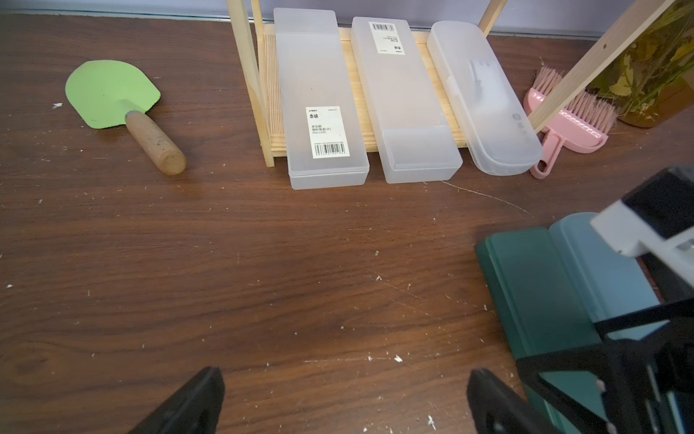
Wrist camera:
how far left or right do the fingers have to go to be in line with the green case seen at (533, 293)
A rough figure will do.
17 centimetres right
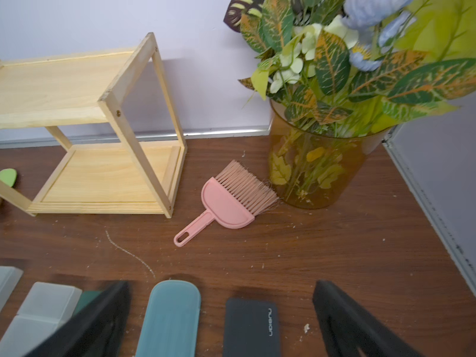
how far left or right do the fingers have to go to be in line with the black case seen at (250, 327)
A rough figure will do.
5 centimetres right
